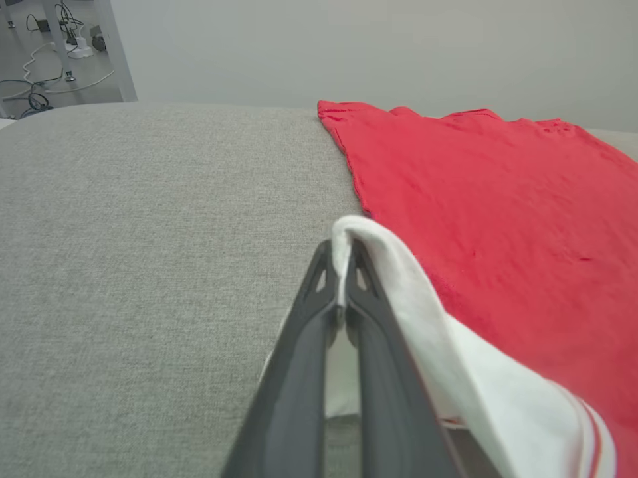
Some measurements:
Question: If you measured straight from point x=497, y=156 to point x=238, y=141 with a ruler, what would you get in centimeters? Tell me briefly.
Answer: distance from point x=497, y=156 to point x=238, y=141 is roughly 25.5 centimetres

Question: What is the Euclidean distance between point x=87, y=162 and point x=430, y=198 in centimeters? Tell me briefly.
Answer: Measured in 3D, the distance from point x=87, y=162 to point x=430, y=198 is 28.8 centimetres.

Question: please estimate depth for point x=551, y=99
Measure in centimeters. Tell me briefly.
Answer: The estimated depth of point x=551, y=99 from the camera is 62.5 centimetres.

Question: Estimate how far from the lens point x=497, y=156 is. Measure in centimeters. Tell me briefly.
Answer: Point x=497, y=156 lies at roughly 31.6 centimetres from the camera.

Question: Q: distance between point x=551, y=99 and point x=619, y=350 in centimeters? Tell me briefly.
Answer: The distance separating point x=551, y=99 and point x=619, y=350 is roughly 64.2 centimetres.

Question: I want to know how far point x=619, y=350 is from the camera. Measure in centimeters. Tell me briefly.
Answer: Point x=619, y=350 sits 17.8 centimetres from the camera.

